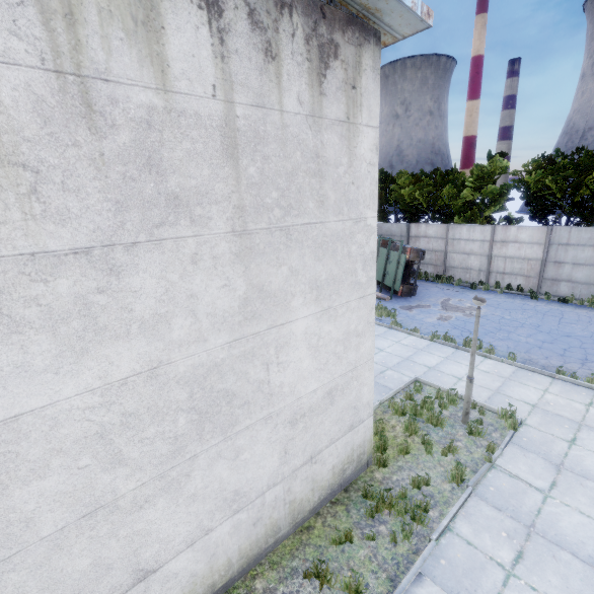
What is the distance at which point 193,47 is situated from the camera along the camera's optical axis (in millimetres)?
3253

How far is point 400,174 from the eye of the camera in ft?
106

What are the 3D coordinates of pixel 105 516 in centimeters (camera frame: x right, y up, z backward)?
(-207, -238, -356)

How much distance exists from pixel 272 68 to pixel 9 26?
238cm

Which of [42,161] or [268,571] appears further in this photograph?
[268,571]

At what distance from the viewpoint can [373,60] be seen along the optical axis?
4845 millimetres

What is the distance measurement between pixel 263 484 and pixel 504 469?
522cm

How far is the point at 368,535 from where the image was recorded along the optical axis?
5473mm

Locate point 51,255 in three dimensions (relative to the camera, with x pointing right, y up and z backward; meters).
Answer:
(-2.10, 0.35, -2.85)

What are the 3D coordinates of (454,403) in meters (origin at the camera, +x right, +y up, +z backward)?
(4.37, -2.96, -8.81)

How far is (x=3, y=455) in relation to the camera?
289 cm

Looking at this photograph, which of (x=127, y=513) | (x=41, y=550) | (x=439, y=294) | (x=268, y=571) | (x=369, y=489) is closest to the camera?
(x=41, y=550)

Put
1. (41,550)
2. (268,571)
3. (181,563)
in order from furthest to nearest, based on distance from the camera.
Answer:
(268,571) > (181,563) > (41,550)

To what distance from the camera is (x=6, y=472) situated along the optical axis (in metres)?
2.93

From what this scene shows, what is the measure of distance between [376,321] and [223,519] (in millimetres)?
11453

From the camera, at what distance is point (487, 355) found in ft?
37.1

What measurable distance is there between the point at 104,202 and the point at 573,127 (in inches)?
3939

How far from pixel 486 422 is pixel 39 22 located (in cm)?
1030

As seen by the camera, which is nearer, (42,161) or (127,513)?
(42,161)

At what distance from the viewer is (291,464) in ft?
17.6

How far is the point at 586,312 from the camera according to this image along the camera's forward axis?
14915 mm

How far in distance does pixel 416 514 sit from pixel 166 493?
456 cm

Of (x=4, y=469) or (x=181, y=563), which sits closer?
(x=4, y=469)
